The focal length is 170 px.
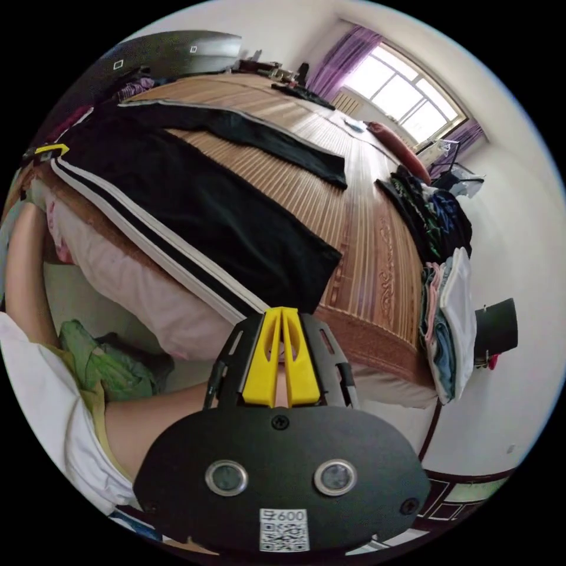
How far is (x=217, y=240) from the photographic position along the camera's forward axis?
25.8 cm

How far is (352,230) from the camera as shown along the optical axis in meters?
0.374

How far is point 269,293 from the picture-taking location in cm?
26.0

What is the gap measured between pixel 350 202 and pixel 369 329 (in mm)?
360

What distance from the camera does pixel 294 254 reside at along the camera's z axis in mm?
298

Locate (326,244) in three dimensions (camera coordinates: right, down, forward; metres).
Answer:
(0.097, -0.092, 0.330)

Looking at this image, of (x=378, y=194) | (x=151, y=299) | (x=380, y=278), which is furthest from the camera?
(x=378, y=194)

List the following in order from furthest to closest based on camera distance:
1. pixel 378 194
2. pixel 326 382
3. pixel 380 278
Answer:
pixel 378 194
pixel 380 278
pixel 326 382

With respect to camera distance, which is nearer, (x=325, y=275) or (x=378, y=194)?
(x=325, y=275)

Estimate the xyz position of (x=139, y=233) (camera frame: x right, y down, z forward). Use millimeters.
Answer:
(-230, -92, 207)

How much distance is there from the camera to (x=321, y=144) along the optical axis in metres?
0.516

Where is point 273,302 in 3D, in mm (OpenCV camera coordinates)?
(-10, 19, 258)

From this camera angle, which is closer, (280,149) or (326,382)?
(326,382)

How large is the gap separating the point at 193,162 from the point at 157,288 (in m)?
0.298

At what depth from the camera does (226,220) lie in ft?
0.892

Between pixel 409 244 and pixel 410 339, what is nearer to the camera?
pixel 410 339

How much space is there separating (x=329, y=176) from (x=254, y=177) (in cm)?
25.4

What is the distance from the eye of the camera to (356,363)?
9.52 inches

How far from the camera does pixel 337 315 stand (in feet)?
0.901

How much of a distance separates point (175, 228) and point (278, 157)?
0.372m

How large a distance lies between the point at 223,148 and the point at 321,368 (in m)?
0.521

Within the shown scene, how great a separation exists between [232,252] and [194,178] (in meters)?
0.204

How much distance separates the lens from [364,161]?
0.595 meters
